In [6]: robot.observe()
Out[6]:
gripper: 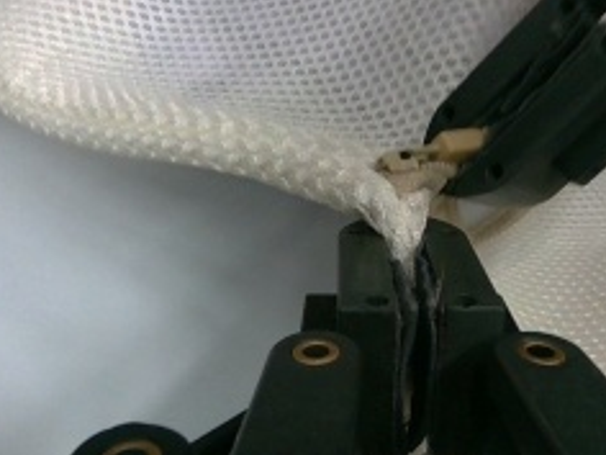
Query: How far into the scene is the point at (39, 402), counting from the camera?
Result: 18.4 cm
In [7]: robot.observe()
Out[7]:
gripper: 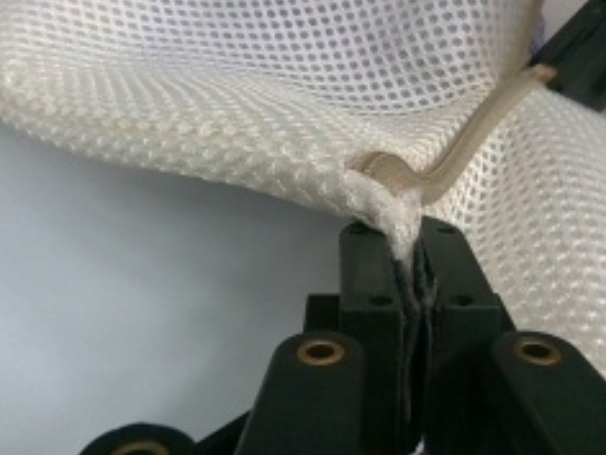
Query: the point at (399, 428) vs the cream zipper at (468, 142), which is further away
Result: the cream zipper at (468, 142)
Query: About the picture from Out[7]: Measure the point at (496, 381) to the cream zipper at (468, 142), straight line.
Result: 10.5 cm
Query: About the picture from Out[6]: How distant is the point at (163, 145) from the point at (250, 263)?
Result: 9.7 cm
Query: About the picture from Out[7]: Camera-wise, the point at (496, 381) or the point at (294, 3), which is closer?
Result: the point at (496, 381)
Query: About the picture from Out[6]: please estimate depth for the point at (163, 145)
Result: 12.2 cm
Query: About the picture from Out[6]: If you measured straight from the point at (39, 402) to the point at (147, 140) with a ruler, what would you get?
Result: 10.9 cm
